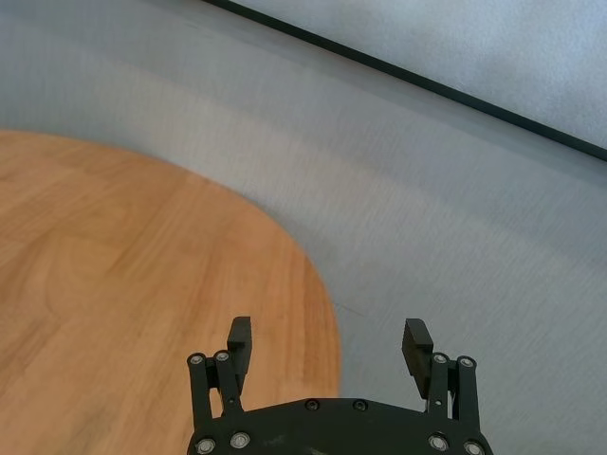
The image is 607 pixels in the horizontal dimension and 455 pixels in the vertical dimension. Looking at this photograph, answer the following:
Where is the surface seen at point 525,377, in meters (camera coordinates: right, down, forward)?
(0.357, 0.238, 0.595)

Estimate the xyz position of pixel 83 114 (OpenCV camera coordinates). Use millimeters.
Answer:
(-363, -191, 612)

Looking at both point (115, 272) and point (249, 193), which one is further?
point (249, 193)

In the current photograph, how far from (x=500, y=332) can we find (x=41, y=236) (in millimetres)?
619

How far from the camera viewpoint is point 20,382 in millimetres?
243

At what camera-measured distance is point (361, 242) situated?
1.887 feet

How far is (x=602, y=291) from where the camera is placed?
1.662 ft

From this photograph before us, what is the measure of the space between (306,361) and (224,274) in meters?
0.133

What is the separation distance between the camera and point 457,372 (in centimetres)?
13.5

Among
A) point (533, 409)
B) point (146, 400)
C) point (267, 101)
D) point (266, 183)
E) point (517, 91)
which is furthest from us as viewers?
point (533, 409)

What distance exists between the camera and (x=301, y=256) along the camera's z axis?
491mm

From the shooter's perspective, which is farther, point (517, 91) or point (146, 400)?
point (517, 91)

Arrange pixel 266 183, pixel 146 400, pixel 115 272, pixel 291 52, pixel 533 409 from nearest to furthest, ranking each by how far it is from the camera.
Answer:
pixel 146 400 → pixel 115 272 → pixel 291 52 → pixel 266 183 → pixel 533 409

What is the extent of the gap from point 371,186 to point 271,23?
248 millimetres

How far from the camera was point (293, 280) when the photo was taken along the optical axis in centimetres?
44.2

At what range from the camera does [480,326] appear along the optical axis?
1.904 feet

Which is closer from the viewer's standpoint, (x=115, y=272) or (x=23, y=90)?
(x=115, y=272)

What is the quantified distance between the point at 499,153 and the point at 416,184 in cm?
10.8

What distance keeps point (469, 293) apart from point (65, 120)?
2.338ft

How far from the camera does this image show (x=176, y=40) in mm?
523

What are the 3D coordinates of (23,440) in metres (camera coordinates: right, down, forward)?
(-0.163, 0.123, 0.216)

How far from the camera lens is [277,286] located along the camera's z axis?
42.0cm

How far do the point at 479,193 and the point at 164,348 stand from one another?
1.394ft
